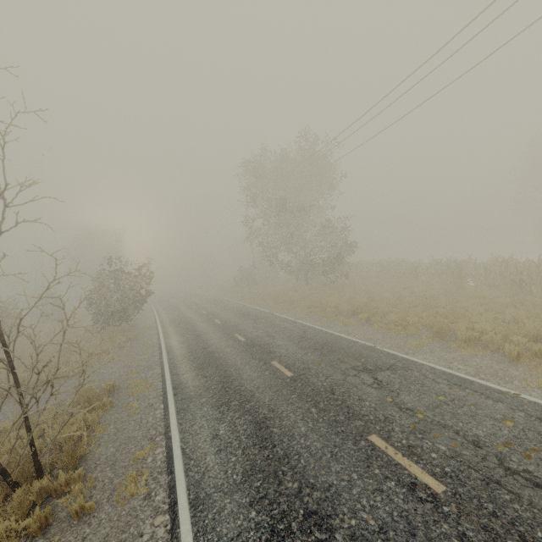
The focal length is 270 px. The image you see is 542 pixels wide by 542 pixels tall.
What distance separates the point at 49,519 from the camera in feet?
16.7

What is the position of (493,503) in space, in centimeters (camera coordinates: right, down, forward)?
(311, 325, 379)

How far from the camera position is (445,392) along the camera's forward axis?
6562mm

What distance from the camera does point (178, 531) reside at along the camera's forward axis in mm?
4332

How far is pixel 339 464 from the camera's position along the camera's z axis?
16.1ft

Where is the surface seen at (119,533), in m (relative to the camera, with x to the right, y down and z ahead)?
(-2.57, 4.46, 4.60)

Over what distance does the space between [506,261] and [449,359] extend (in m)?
11.6

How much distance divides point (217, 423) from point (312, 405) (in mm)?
2477

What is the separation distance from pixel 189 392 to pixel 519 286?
16.8 metres

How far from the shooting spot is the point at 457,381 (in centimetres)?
700

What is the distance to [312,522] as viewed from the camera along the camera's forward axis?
398 centimetres

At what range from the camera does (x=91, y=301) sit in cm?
2138

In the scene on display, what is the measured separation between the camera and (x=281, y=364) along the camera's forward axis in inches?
380

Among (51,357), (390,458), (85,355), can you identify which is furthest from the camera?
(85,355)

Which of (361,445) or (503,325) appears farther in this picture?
(503,325)

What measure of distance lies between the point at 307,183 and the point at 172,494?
77.2 feet

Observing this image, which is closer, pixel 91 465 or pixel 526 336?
pixel 91 465

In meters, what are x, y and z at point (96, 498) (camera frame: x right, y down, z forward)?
(-3.52, 4.58, 5.45)

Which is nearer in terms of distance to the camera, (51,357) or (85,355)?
(51,357)

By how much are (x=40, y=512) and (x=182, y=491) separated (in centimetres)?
262

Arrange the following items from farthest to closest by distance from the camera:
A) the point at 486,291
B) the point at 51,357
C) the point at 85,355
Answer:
1. the point at 85,355
2. the point at 486,291
3. the point at 51,357

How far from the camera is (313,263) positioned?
2467cm

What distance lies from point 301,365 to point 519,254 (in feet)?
109
